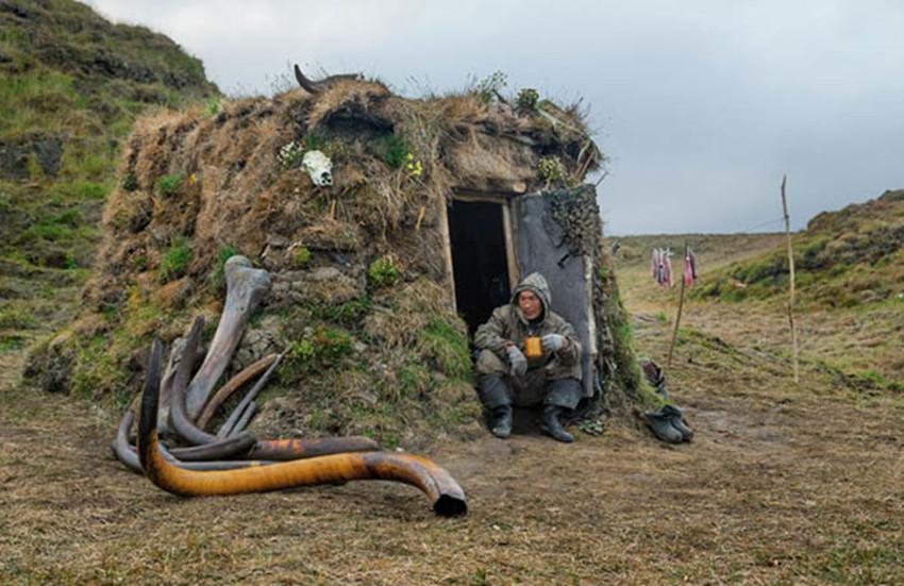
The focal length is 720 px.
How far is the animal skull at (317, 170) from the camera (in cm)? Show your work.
Endpoints: (317, 149), (317, 186)
Physical size ≈ 32.9 cm
Size in the image = 186 - 149 = 37 px
Distance = focal length · physical size / size in the image = 720 · 32.9 / 37 = 640.2 cm
